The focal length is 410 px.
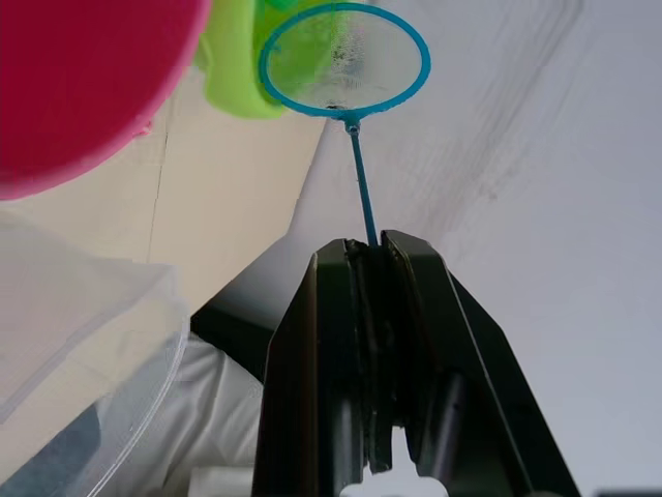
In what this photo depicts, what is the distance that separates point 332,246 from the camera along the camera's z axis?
83mm

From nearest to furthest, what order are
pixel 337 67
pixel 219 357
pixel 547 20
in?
pixel 337 67 < pixel 547 20 < pixel 219 357

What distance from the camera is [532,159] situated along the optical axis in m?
0.613

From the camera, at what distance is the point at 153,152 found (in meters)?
0.294

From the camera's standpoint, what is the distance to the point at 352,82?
19.0cm

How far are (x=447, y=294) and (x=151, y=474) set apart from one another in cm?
67.6

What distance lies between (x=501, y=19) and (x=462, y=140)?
17.4 cm

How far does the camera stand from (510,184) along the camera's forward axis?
639 millimetres

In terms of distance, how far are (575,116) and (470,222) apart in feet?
0.707

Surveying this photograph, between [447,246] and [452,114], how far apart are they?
222 mm

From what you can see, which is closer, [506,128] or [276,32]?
[276,32]

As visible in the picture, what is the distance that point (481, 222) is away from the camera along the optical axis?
676 mm

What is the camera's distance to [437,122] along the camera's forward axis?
2.135 feet

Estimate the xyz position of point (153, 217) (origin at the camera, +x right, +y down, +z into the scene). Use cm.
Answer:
(-14.6, -2.3, 33.4)

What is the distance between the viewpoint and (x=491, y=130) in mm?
625

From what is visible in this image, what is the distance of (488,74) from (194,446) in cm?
72.9

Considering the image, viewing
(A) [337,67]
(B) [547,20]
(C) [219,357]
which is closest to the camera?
(A) [337,67]

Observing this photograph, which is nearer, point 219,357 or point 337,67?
point 337,67

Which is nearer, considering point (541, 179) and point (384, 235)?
point (384, 235)

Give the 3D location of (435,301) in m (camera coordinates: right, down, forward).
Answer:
(0.017, 0.009, 0.064)

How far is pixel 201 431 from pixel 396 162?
21.69 inches

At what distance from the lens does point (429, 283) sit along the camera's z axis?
0.068 m

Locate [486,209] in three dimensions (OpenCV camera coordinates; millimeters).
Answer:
(257, -59, 666)
